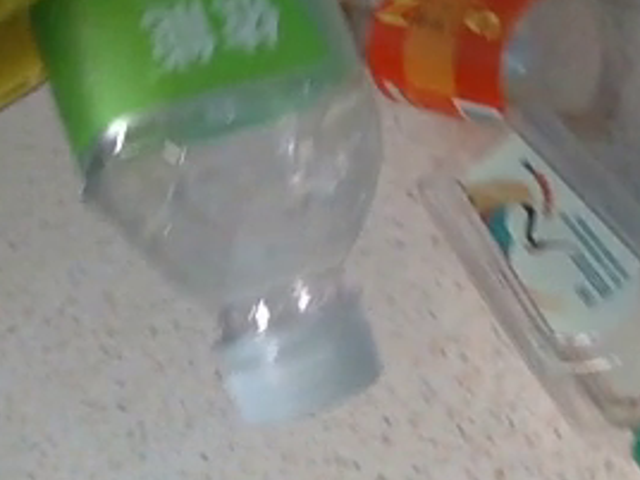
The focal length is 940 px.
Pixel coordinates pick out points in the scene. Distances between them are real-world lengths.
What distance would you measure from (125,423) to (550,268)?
0.757 ft

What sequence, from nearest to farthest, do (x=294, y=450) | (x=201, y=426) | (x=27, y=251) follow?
(x=294, y=450), (x=201, y=426), (x=27, y=251)

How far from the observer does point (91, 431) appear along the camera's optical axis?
17.41 inches

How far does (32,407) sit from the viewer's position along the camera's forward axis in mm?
473

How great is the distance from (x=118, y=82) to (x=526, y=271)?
0.492 ft

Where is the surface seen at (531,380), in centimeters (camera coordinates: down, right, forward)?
(4.9, 7.4, 33.0)

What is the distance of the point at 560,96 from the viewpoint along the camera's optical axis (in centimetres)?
34.3

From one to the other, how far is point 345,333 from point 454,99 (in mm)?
174

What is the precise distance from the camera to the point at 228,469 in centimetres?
38.8

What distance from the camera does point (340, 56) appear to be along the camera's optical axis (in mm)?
186

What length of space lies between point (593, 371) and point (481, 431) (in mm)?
78

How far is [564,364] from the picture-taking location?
0.266 metres

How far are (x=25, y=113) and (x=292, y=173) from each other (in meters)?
0.474

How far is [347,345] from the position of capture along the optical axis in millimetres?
195

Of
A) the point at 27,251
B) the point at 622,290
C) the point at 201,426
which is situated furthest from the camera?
the point at 27,251

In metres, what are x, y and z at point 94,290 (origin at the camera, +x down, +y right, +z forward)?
(0.025, -0.114, 0.489)

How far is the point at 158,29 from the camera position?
0.175 m

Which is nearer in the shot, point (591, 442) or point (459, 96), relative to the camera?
point (591, 442)

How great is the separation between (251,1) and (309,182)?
37 mm

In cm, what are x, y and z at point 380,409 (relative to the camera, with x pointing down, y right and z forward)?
(6.4, 2.4, 36.0)

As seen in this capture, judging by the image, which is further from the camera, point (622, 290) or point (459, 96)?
point (459, 96)

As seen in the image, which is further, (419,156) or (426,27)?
(419,156)

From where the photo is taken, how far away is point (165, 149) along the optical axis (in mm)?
180
